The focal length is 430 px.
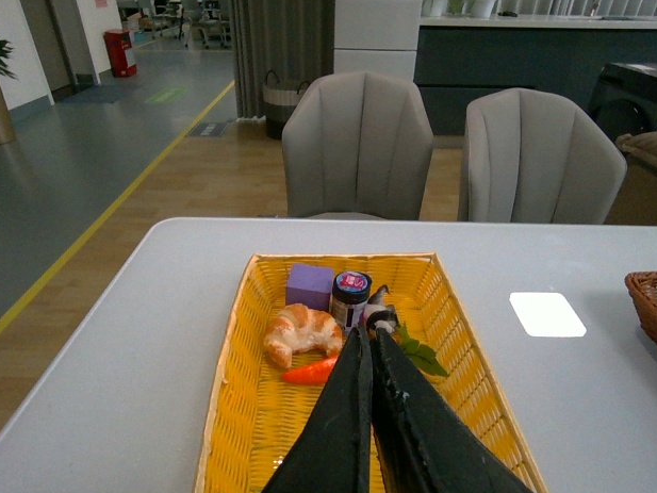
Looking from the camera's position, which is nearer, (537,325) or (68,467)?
(68,467)

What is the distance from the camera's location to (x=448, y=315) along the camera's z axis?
553 millimetres

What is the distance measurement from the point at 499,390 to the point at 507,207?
76.7cm

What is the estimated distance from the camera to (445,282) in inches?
23.10

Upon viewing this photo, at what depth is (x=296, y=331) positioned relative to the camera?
52.1cm

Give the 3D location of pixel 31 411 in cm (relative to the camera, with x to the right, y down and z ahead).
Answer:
(-34.2, 19.0, 48.1)

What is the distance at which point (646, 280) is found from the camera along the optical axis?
0.624 meters

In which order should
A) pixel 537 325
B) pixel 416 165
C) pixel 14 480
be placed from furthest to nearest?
pixel 416 165 > pixel 537 325 > pixel 14 480

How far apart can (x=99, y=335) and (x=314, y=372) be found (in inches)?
12.53

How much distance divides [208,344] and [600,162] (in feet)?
3.315

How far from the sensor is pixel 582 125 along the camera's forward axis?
3.429 ft

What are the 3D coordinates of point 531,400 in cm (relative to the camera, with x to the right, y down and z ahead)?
(24.2, 18.3, 49.9)

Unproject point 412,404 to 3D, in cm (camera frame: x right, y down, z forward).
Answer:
(1.4, 2.7, 7.2)

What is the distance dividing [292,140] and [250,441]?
825 millimetres

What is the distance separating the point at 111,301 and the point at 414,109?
814 millimetres

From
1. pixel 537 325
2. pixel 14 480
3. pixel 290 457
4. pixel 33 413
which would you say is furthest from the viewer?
pixel 537 325

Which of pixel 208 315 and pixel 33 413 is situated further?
pixel 208 315

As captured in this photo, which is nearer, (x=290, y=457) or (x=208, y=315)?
(x=290, y=457)

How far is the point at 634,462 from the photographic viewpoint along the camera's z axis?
43.8 centimetres

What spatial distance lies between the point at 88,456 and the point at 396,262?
0.450m

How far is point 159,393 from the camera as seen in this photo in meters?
0.502

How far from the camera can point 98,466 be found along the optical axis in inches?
16.72

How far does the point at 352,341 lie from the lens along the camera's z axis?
9.1 cm
